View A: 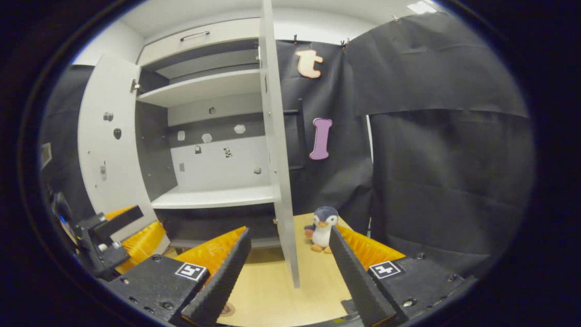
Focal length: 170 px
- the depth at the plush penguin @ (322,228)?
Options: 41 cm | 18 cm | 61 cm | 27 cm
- 61 cm
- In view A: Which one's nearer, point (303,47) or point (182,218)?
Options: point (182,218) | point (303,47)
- point (182,218)
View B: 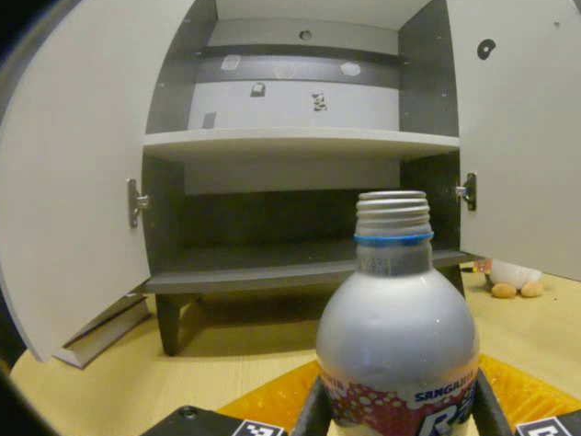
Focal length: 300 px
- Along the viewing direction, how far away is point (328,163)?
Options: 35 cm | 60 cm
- 60 cm
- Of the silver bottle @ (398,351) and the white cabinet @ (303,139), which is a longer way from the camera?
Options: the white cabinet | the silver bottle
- the white cabinet
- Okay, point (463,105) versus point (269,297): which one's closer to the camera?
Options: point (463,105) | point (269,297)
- point (463,105)
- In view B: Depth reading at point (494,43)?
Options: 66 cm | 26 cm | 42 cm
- 26 cm
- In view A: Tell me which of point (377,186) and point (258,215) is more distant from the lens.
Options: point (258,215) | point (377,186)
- point (377,186)
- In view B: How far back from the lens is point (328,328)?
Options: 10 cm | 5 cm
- 10 cm
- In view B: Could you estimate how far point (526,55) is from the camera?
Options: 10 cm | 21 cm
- 21 cm
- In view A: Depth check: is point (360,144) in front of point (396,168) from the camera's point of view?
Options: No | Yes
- No
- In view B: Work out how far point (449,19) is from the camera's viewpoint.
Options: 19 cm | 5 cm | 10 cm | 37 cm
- 37 cm
